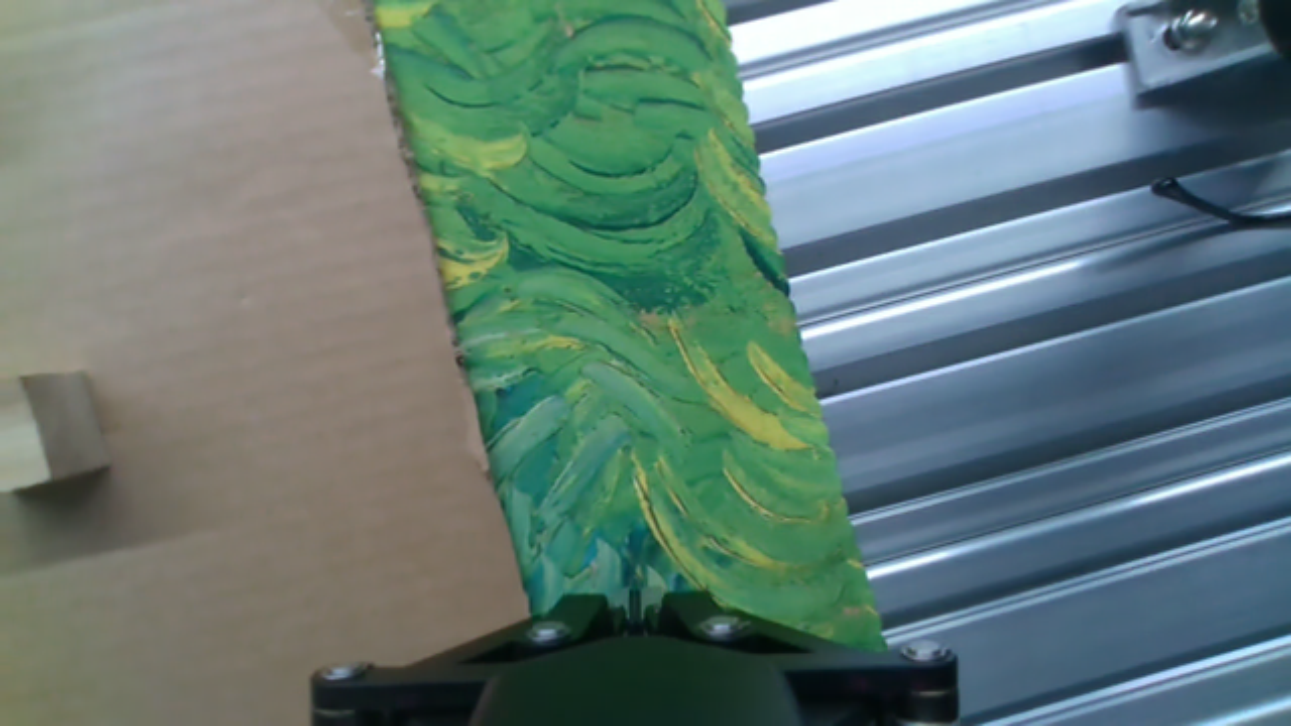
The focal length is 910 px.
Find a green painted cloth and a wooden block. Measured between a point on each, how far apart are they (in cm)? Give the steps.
Green painted cloth: at (571, 107), depth ≈ 27.8 cm
Wooden block: at (51, 436), depth ≈ 24.3 cm
Difference across the image ≈ 16.6 cm
Depth difference = 27.8 − 24.3 = 3.5 cm
Distance = √(difference across the image² + depth difference²) = √(16.6² + 3.5²) = 17.0 cm
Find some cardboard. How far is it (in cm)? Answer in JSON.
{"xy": [279, 545], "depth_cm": 27.1}
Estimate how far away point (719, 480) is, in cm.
28.6
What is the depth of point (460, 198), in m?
0.28
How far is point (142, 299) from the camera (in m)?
0.27
